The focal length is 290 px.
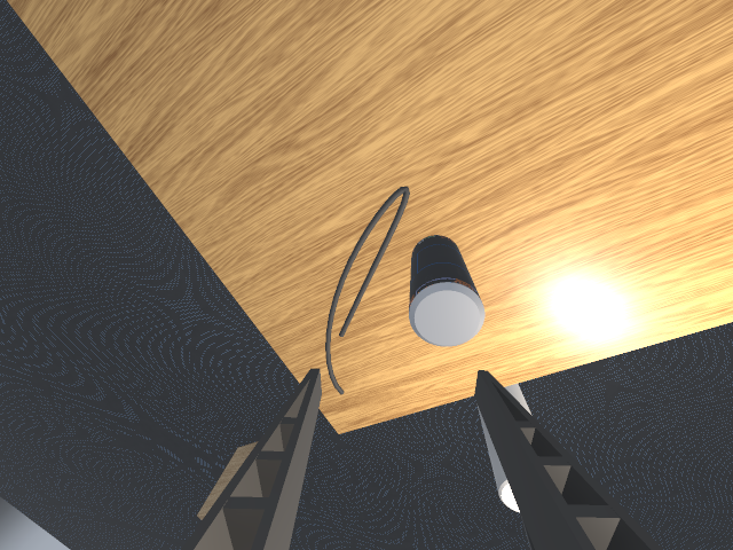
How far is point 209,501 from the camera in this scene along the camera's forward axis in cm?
151.3

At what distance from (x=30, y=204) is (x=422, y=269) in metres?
1.982

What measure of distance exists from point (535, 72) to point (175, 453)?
2.597 meters

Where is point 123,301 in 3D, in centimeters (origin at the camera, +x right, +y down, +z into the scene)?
(-125.2, 13.8, 149.3)

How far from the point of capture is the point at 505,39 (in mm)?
245

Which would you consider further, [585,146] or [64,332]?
[64,332]

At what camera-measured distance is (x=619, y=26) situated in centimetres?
23.1

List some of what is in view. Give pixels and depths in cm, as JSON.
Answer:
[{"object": "can", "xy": [442, 295], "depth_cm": 19.9}]

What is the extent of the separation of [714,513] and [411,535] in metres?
1.570

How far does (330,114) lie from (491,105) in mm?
152

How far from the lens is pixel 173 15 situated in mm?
276

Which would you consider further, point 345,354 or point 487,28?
point 345,354

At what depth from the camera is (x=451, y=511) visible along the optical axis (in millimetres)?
1725

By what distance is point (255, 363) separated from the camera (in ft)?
4.965

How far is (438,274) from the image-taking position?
0.703 feet

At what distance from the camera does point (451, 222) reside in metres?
0.310

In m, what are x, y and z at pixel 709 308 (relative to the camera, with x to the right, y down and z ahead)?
(0.357, 0.035, 0.302)

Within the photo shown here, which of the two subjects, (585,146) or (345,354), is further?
(345,354)
